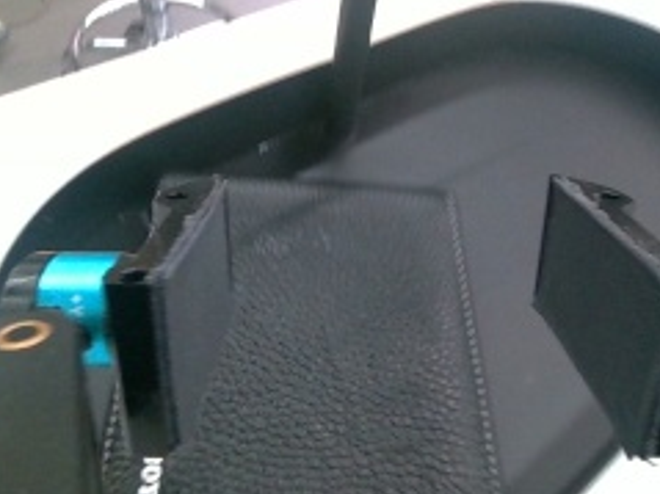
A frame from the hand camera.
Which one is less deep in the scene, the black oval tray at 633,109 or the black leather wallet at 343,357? the black leather wallet
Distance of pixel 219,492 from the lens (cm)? ~14.1 centimetres
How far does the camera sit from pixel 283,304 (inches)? ~6.8 inches
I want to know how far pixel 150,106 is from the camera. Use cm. ~25.1 centimetres
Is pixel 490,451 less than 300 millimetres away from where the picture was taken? yep
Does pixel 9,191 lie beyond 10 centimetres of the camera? yep
